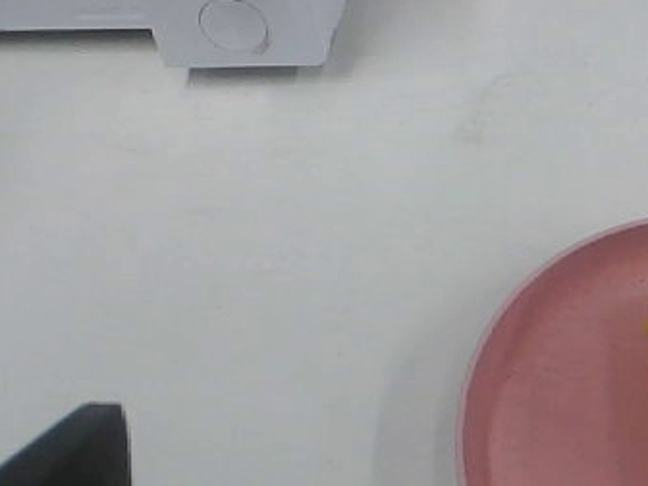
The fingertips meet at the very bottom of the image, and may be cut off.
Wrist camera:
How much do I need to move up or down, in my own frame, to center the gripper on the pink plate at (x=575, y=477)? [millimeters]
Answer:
Down by 148 millimeters.
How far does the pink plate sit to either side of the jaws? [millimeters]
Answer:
Right by 64 millimeters.
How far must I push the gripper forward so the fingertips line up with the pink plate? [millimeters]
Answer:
201 millimeters.
